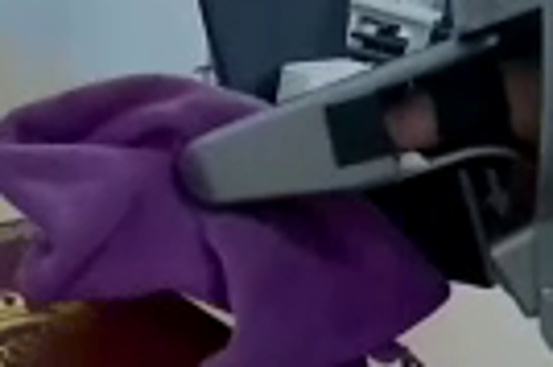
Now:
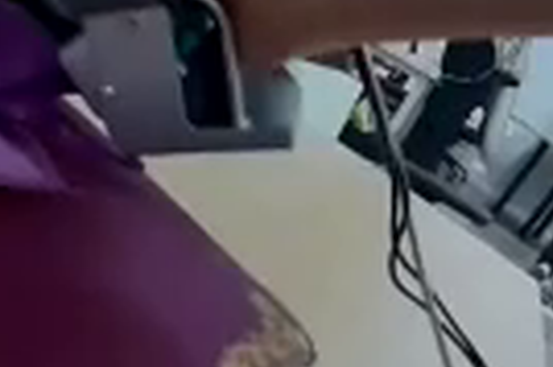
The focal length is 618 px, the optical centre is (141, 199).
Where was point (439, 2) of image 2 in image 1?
moved
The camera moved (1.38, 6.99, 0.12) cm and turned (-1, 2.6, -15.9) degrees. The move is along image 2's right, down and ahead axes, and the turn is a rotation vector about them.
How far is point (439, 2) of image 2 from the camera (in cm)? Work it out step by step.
In image 1: it moved, so can't triangulate
Depth ~ 16.1 cm
